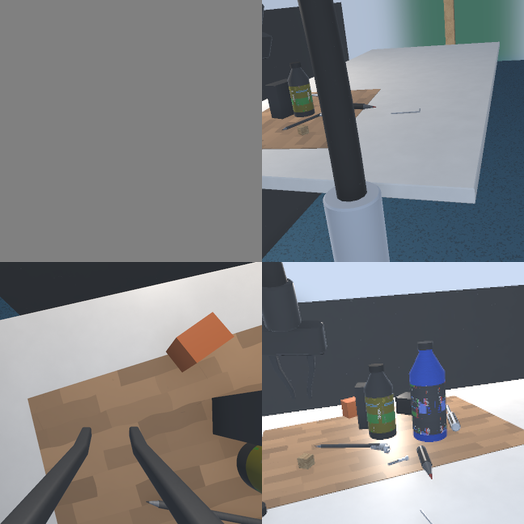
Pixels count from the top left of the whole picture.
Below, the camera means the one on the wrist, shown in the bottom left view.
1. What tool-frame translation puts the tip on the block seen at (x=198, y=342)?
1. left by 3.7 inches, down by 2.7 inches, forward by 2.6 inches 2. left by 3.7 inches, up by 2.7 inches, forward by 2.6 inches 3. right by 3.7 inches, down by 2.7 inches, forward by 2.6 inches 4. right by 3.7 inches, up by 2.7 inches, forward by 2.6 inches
4
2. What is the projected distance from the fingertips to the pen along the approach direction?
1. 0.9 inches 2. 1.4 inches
1
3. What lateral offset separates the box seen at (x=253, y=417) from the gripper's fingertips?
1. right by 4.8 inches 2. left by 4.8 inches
1
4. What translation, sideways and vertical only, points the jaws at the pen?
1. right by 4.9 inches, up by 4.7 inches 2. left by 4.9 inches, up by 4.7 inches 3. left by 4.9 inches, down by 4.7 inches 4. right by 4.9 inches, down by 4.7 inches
4
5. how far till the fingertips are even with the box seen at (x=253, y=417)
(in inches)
0.6 inches
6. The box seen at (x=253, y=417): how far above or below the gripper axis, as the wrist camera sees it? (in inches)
up by 0.2 inches
